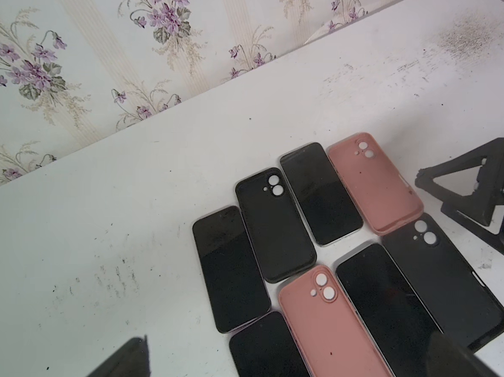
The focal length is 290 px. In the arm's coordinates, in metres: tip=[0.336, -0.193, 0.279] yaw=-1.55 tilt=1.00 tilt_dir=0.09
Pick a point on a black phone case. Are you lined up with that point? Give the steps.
Black phone case: pixel (445, 278)
Spot straight below the gripper: (313, 365)
Error right in the picture: about 0.165 m
Error up in the picture: about 0.084 m
Picture right, in the arm's axes = (cos(yaw), sin(yaw)) = (cos(-1.55), sin(-1.55)) = (0.021, -1.000)
Picture up, in the arm's axes = (-sin(yaw), cos(yaw)) = (1.000, 0.021)
Move = error right * picture right + error up * picture up = 0.165 * (0.021, -1.000) + 0.084 * (1.000, 0.021) = (0.087, -0.163) m
Target = tip + move = (0.336, -0.193) + (0.087, -0.163) = (0.423, -0.356) m
Distance to move = sqrt(0.087^2 + (-0.163)^2) = 0.185 m
Lined up (within 0.02 m)? 0.185 >= 0.02, so no
